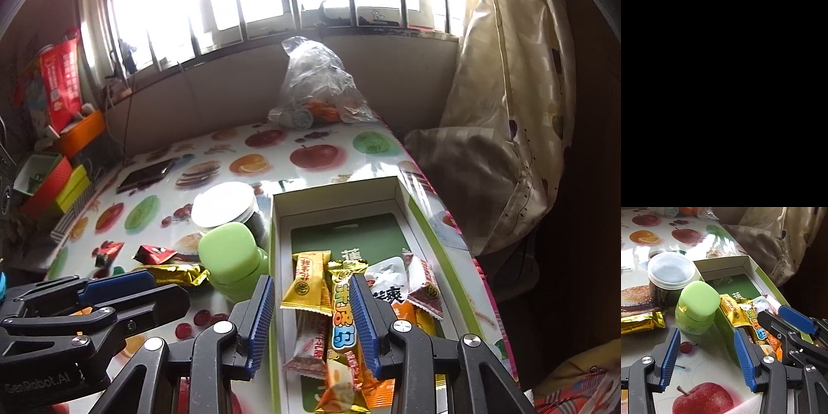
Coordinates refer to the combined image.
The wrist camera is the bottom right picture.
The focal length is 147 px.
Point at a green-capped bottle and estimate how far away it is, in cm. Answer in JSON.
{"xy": [697, 311], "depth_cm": 16.8}
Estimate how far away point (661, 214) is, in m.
0.422
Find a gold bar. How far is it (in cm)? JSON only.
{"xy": [621, 327], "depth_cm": 16.8}
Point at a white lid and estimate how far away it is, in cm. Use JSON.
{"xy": [671, 275], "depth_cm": 19.4}
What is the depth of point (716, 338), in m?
0.220
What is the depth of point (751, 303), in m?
0.250
